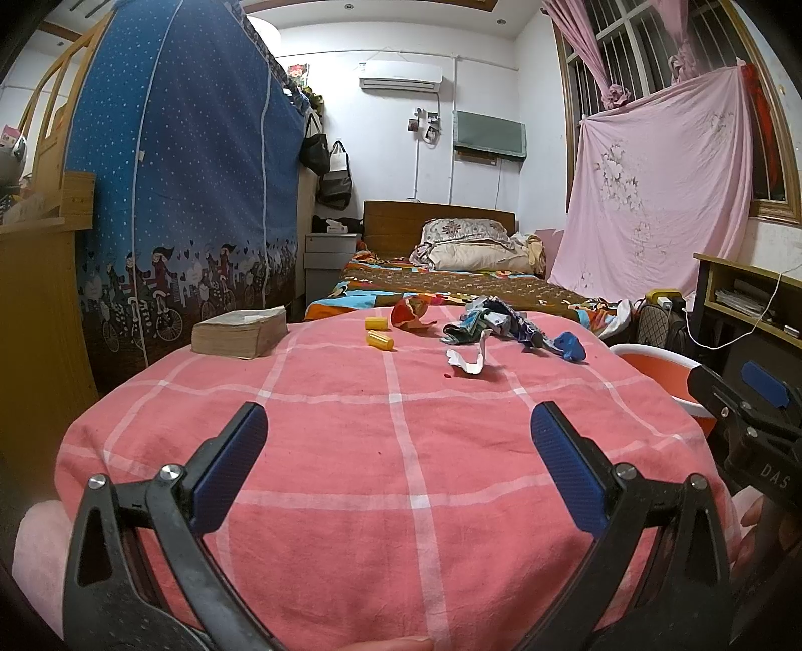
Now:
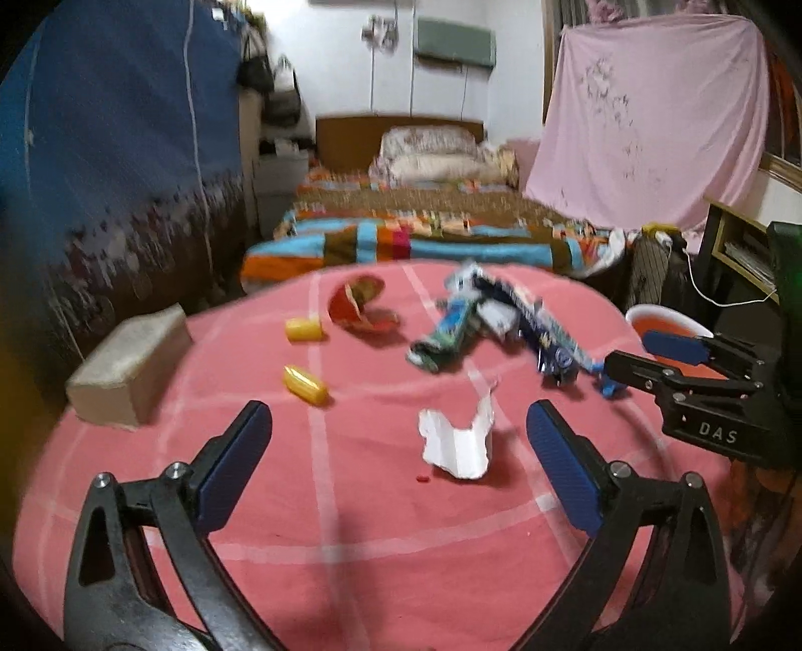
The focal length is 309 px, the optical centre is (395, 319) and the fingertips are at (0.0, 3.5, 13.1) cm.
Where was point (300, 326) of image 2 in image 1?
[374, 320]
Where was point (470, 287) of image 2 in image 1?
[484, 310]
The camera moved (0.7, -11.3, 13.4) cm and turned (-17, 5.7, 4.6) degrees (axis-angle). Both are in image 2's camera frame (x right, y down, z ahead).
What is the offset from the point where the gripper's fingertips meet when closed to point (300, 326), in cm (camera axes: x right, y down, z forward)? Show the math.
In image 1: (374, 320)
Lens distortion: small
With the camera's turn undone = (374, 320) rotated by (17, -5.7, -4.6) degrees = (337, 228)
Shift in y = 228 - 326 = -98 px
Pixels from centre = 228 - 319 = -91 px
Depth = (focal length * move down - pixels from centre * move ahead) / shift = (309 * (-11.3) - (-91) * 13.4) / (-98) = (-3491.7 - (-1219.4)) / (-98) = -2272.3 / (-98) = 23.2 cm
Right of the camera ≈ -7.4 cm
Down from the camera ≈ 0.5 cm
Offset = (right, down, depth) - fingertips = (-7.4, 0.5, 23.2) - (0.0, 3.5, 13.1) = (-7.4, -3.0, 10.1) cm
Between the fingers? no
